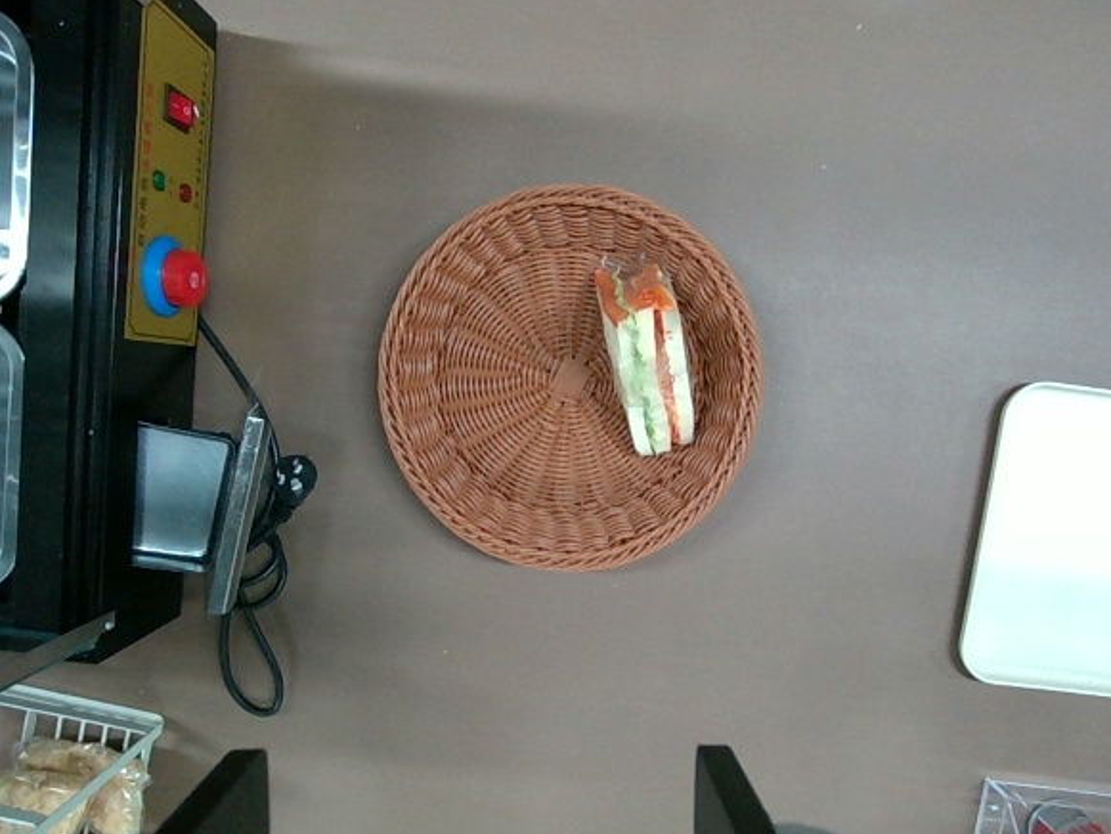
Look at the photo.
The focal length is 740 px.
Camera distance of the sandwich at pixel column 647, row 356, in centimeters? 50.9 cm
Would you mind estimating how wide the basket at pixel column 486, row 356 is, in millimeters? 293 mm
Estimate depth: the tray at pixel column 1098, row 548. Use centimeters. 63.1 cm
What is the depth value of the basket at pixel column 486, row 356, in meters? 0.598 m
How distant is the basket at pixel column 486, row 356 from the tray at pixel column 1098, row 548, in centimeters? 54.3 cm
